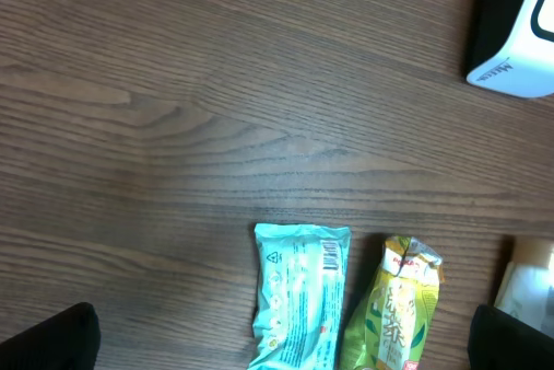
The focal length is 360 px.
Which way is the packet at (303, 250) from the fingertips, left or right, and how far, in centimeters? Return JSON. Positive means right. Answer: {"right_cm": 1.9}
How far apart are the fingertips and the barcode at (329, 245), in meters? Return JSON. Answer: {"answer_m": 0.205}
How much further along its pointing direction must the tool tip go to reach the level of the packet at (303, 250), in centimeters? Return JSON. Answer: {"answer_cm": 17.0}
